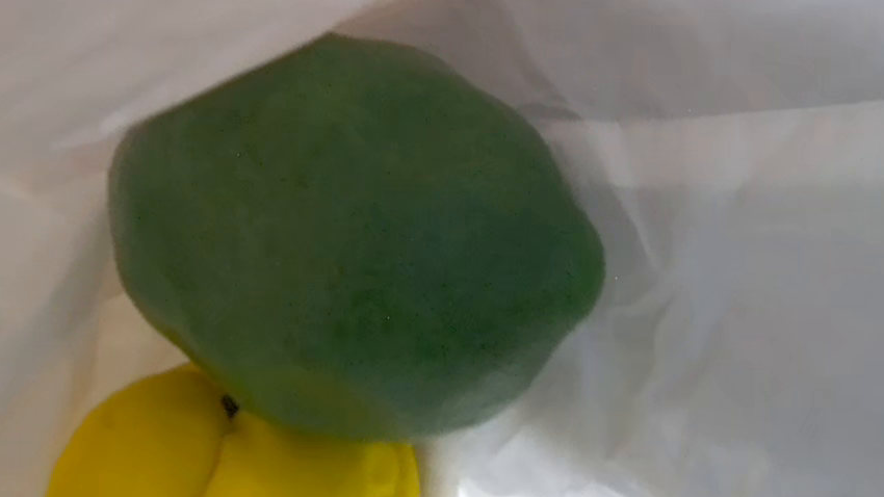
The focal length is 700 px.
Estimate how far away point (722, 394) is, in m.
0.134
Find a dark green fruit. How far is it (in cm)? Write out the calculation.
Position in the image: (360, 252)
Opposite edges: (173, 340), (549, 152)
Size in pixels = sqrt((549 - 173)^2 + (340 - 152)^2) = 420 px
Real size ≈ 7.3 cm
Distance = focal length * real size / size in pixels = 700 * 7.3 / 420 = 12.2 cm
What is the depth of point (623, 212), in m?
0.142
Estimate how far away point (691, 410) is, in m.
0.137
